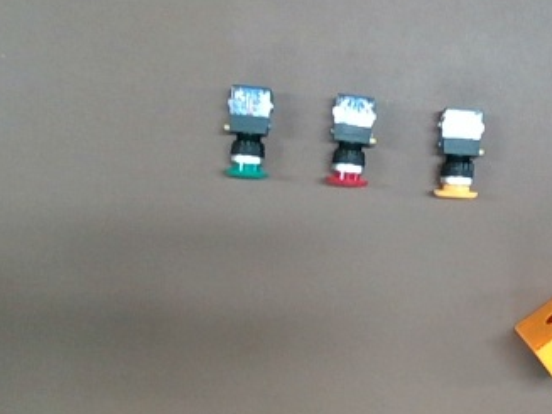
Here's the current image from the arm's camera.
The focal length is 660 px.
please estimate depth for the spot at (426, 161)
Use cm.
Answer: approximately 58.7 cm
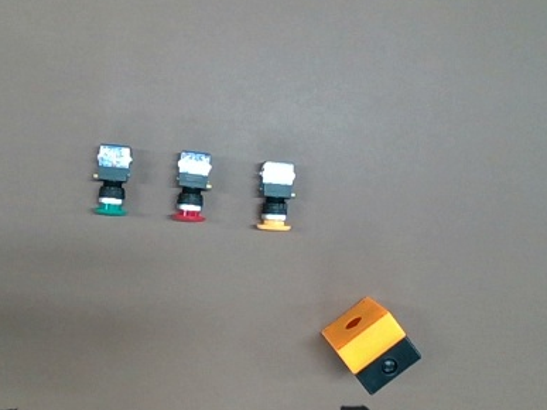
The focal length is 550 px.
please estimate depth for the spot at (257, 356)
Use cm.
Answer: approximately 66.2 cm
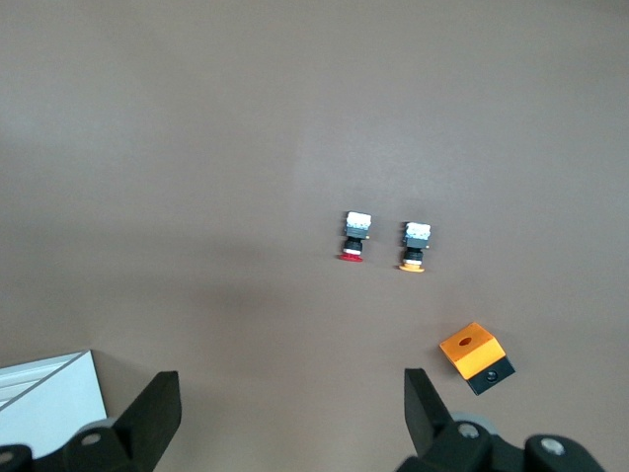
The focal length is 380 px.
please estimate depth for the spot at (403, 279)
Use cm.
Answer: approximately 63.0 cm
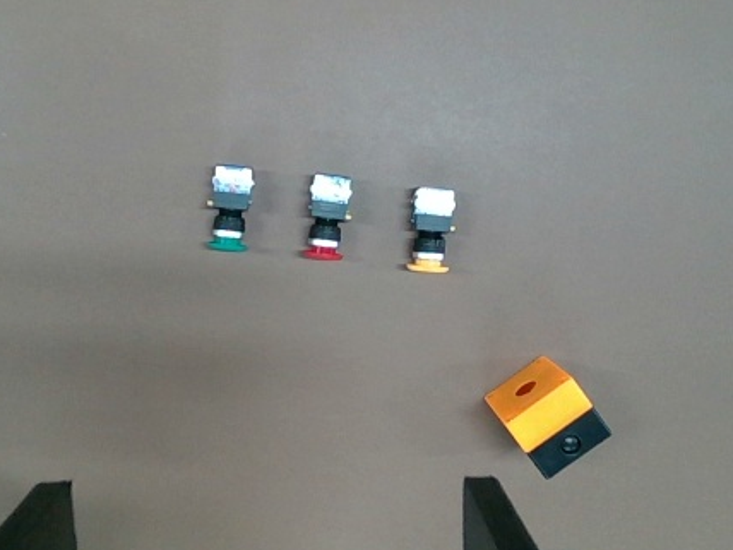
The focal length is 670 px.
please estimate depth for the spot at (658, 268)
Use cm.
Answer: approximately 66.0 cm
